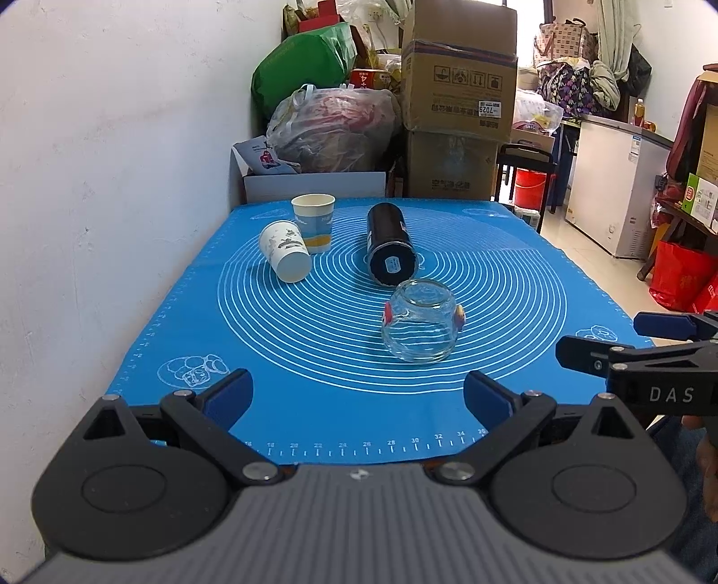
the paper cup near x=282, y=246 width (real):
5.5 cm
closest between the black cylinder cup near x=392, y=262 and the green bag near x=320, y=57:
the black cylinder cup
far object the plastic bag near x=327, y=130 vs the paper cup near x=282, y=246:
the plastic bag
